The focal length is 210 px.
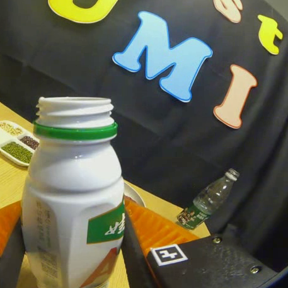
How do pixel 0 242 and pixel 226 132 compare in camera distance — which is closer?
pixel 0 242

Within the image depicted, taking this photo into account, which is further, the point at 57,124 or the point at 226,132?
the point at 226,132

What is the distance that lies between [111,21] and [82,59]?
223 millimetres

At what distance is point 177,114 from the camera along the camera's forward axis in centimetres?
81.1

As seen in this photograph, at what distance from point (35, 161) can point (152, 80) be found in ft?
2.442

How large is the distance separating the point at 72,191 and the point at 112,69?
74.4cm

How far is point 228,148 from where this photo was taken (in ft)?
2.878

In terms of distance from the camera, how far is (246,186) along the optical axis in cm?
86.9

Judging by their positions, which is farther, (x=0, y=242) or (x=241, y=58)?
(x=241, y=58)

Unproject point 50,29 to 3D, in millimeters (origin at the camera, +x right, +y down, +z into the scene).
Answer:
(-352, -538, 656)

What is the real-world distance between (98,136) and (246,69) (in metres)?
0.970

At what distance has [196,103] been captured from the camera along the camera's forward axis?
81.2 centimetres

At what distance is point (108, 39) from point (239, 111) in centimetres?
66.0

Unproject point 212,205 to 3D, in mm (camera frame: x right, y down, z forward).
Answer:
(157, 151, 418)

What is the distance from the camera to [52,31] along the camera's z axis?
2.164ft

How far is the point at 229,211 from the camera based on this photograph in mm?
863

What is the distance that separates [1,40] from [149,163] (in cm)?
89.0

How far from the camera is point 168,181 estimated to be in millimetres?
874

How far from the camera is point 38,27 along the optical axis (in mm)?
644

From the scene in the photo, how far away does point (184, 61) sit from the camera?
0.765m

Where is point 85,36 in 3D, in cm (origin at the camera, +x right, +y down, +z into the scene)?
(-20.4, -48.7, 68.6)
